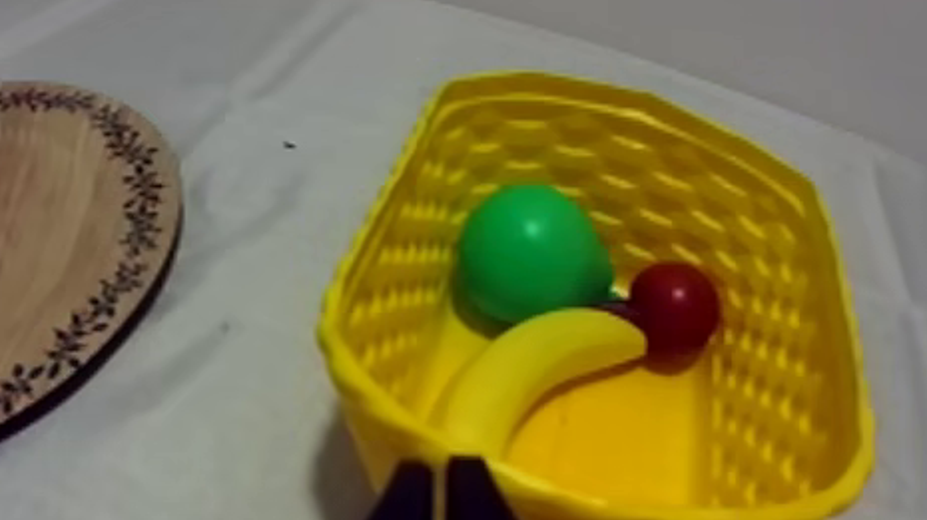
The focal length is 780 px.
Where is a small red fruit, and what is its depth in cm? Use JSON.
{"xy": [676, 305], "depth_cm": 35.7}
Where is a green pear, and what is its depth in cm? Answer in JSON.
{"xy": [529, 252], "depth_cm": 34.3}
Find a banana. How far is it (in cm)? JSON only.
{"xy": [541, 373], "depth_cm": 32.5}
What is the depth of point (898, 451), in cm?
36.6
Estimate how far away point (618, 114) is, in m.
0.355
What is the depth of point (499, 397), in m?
0.307
